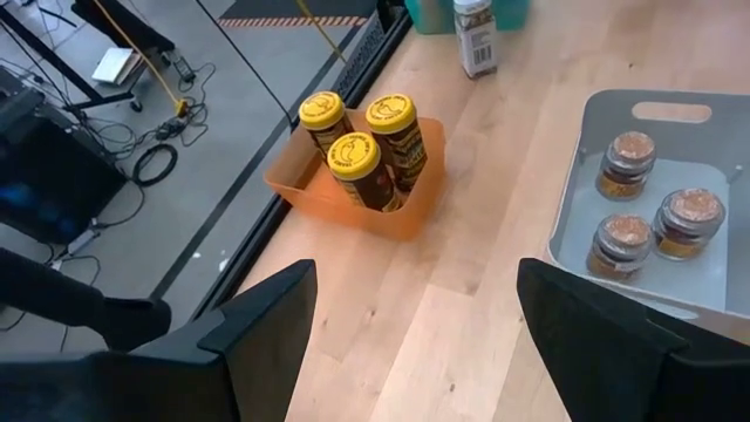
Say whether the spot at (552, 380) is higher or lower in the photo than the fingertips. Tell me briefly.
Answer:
In the photo, the spot at (552, 380) appears lower than the fingertips.
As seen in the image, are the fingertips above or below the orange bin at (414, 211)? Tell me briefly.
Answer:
The fingertips appear below the orange bin at (414, 211) in the image.
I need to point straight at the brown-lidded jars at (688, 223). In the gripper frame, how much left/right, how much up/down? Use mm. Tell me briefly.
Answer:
The gripper should go 222 millimeters right and 47 millimeters down.
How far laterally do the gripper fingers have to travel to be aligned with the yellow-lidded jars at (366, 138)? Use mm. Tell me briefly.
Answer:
Looks like 22 millimeters left.
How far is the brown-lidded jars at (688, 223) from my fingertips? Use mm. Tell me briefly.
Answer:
Something like 282 millimeters.
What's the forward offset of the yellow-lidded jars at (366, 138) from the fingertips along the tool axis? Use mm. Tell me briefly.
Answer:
The yellow-lidded jars at (366, 138): 262 millimeters.
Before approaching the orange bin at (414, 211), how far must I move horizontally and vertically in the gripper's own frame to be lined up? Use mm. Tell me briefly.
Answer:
Move 25 millimeters right and 73 millimeters down.
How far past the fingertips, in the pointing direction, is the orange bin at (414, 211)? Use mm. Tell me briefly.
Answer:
Roughly 266 millimeters.
